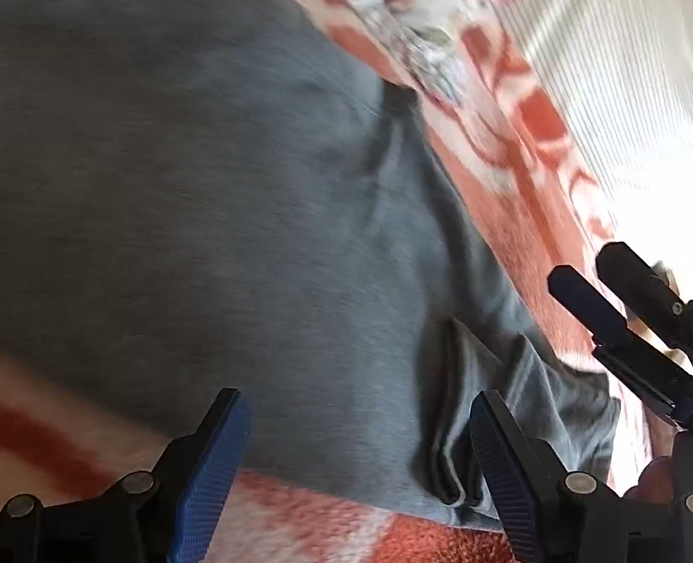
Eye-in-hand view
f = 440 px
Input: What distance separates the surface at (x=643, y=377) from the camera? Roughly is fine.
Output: 19 cm
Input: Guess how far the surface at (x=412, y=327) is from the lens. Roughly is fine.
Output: 26 cm
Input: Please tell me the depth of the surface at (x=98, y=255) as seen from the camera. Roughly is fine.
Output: 14 cm
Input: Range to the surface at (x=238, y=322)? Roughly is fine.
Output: 17 cm
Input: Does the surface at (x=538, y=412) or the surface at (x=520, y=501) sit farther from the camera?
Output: the surface at (x=538, y=412)
